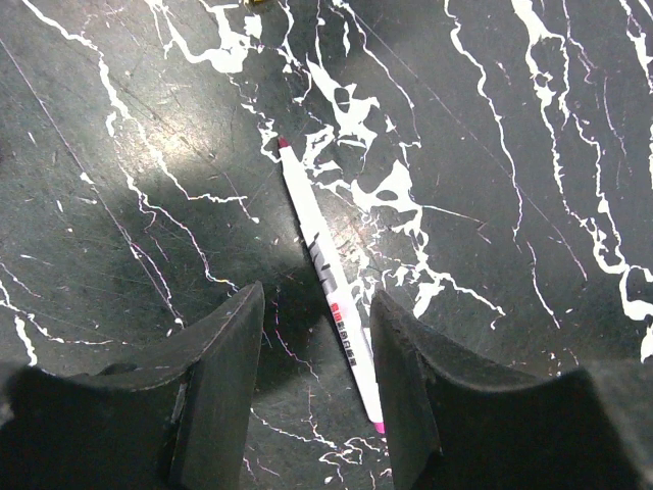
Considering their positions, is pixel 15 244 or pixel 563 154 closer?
pixel 15 244

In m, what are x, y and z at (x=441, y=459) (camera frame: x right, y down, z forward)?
(0.020, 0.035, 0.065)

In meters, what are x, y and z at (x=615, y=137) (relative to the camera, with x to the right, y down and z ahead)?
(0.152, -0.057, 0.203)

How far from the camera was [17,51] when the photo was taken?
4.84 inches

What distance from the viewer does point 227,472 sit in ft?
0.314

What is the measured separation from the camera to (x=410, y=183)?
0.561ft

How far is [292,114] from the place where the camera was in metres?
0.151

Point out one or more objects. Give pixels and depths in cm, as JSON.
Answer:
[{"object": "uncapped white pen", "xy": [329, 281], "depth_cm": 15.7}]

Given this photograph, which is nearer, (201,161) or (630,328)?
(201,161)

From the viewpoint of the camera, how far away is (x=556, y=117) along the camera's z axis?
190mm

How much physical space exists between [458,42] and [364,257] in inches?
3.92

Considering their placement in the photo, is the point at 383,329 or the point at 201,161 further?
the point at 201,161

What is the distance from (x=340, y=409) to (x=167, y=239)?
103 mm

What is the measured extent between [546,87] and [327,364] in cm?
16.3

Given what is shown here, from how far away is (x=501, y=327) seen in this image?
0.650 feet

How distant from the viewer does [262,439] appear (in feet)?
0.548

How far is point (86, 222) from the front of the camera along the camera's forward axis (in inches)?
5.33

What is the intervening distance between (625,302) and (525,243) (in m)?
0.084
